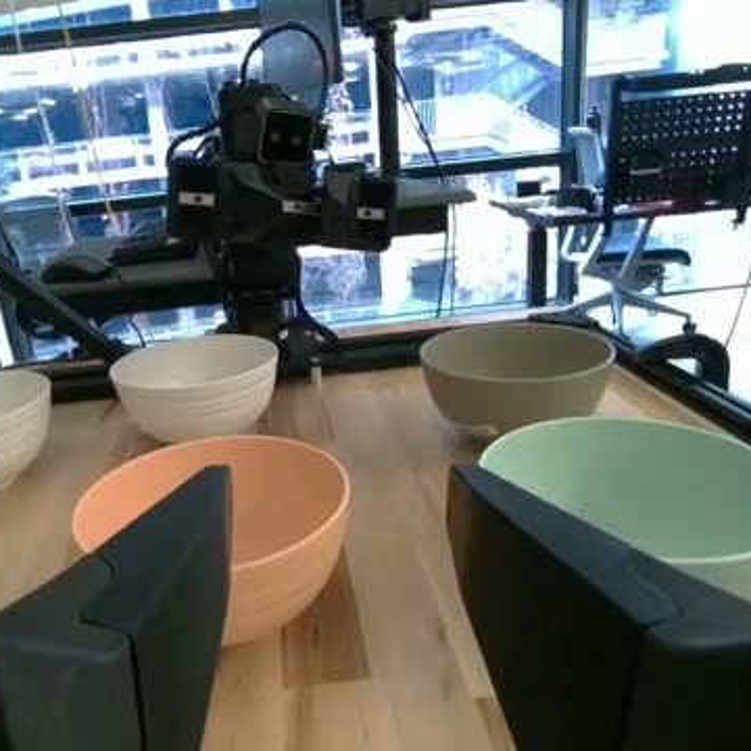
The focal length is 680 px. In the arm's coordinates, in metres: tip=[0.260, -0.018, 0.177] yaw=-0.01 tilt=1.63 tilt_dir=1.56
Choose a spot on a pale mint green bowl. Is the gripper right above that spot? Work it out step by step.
Pale mint green bowl: pixel (658, 480)
Going straight down, the gripper lands: below the picture
Offset right in the picture ≈ 0.194 m
Offset up in the picture ≈ 0.260 m
Picture right, in the arm's axes = (cos(yaw), sin(yaw)) = (cos(-0.01), sin(-0.01)) = (1.000, -0.010)
Picture up, in the arm's axes = (-sin(yaw), cos(yaw)) = (0.010, 1.000)
Move = offset right · picture right + offset up · picture up = 0.194 · (1.000, -0.010) + 0.260 · (0.010, 1.000) = (0.197, 0.258) m
New position = tip + move = (0.260, -0.018) + (0.197, 0.258) = (0.457, 0.240) m
Distance to move = √(0.197² + 0.258²) = 0.325 m
Lined up (within 0.02 m)? 0.325 ≥ 0.02, so no
